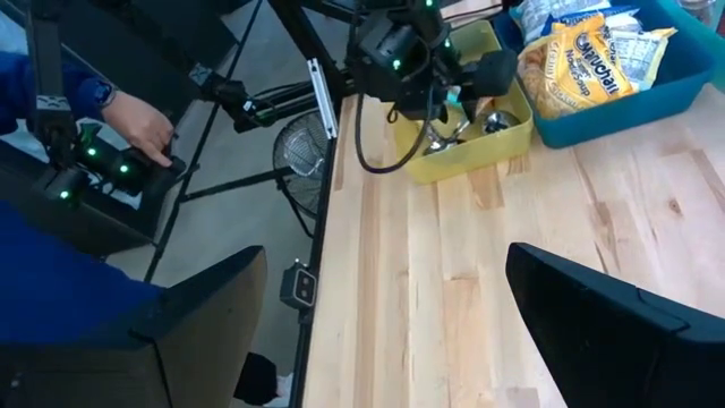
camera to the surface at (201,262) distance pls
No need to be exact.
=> 201 cm, roughly.
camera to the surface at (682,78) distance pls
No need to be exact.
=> 40 cm, roughly.
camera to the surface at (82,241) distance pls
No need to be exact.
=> 224 cm, roughly.
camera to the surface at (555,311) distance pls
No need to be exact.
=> 9 cm, roughly.
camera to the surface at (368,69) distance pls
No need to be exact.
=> 39 cm, roughly.
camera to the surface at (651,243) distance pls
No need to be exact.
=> 39 cm, roughly.
